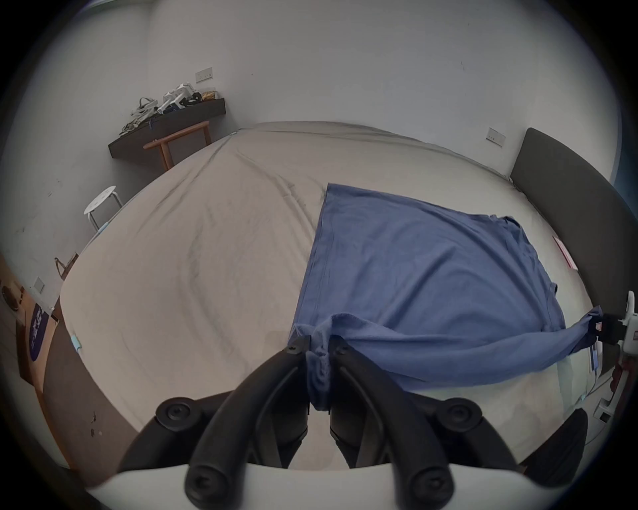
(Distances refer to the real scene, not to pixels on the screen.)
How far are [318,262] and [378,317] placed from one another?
0.386ft

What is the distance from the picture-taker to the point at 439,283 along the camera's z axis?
0.261m

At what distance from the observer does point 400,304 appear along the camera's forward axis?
0.768 feet

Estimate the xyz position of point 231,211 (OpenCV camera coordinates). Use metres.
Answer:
(-0.185, -0.094, 0.365)

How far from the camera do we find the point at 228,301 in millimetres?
234

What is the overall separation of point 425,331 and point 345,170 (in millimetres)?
475

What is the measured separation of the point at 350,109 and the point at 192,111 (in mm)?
1021

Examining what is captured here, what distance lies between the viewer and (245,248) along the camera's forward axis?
0.298 meters

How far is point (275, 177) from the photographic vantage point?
0.470 metres

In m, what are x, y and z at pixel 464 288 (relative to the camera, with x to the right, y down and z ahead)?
(0.246, 0.055, 0.255)

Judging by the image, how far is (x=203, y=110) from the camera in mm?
857

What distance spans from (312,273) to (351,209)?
0.184m

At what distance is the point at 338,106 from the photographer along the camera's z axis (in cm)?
96.6

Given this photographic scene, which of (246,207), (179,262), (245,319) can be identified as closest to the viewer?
(245,319)

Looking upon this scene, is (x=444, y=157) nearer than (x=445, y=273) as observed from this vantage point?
No

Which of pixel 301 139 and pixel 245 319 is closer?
pixel 245 319

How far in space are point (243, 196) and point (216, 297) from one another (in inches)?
10.37

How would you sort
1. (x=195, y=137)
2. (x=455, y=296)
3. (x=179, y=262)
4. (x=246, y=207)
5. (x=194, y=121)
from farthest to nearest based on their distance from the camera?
(x=195, y=137) > (x=194, y=121) > (x=246, y=207) > (x=179, y=262) > (x=455, y=296)

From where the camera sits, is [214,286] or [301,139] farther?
[301,139]

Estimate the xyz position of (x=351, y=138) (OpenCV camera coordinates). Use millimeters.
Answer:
(156, -571, 796)

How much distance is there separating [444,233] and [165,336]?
53.2 cm

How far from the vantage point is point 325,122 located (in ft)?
3.386

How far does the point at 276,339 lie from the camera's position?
0.673 ft
